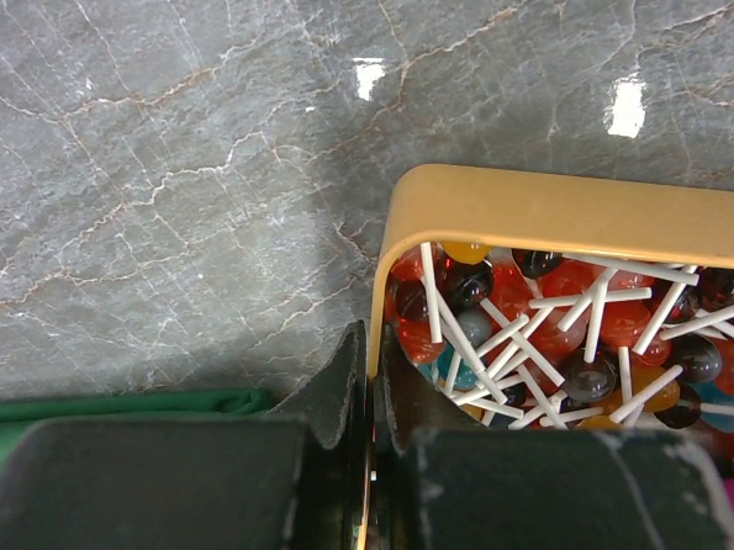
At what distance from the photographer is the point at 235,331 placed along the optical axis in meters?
0.168

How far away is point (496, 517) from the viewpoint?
0.030 metres

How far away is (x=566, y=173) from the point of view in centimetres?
12.8

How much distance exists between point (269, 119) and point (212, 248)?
0.151 ft

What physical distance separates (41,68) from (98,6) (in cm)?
2.5

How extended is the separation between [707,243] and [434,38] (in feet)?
0.253

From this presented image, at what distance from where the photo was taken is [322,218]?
143 mm

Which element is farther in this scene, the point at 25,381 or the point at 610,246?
the point at 25,381

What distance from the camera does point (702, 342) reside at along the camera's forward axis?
0.464ft

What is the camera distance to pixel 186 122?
5.30 inches

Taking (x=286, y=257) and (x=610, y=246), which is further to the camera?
(x=286, y=257)

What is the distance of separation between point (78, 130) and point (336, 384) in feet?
0.357

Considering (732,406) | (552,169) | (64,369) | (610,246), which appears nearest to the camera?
(610,246)

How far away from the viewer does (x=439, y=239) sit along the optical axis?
0.327ft

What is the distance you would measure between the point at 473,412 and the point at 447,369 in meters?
0.020

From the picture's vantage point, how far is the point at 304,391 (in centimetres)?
9.3

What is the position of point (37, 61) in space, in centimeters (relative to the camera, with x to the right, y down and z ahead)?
(-8.9, -5.8, 13.2)

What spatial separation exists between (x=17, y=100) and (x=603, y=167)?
163mm

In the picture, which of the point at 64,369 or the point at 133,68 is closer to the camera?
the point at 133,68

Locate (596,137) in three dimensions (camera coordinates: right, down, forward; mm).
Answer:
(59, -36, 123)

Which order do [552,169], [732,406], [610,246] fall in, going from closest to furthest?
[610,246] → [552,169] → [732,406]

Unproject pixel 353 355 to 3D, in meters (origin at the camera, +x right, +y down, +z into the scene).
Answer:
(-0.003, 0.019, 0.112)

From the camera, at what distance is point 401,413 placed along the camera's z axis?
0.080m
